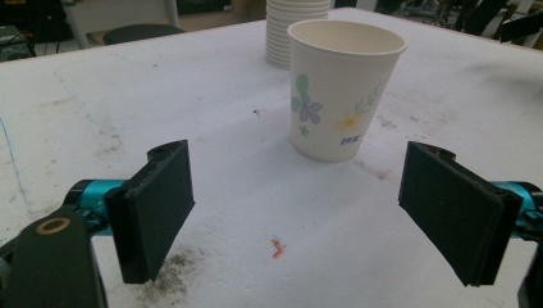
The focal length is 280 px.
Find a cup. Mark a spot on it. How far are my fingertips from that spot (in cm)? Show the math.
Where the fingertips would meet: pixel (295, 172), depth ≈ 11.4 cm
Cup: pixel (346, 53), depth ≈ 14.5 cm
Ahead = object depth - fingertip depth = 14.5 - 11.4 = 3.1 cm
Right of the fingertips ≈ 3.0 cm
Down from the fingertips ≈ -6.0 cm
Total distance = sqrt(ahead^2 + right^2 + down^2) = sqrt(3.1^2 + 3.0^2 + (-6.0)^2) = 7.4 cm
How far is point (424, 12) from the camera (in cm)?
321.6
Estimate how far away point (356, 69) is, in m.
0.151
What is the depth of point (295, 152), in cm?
20.9
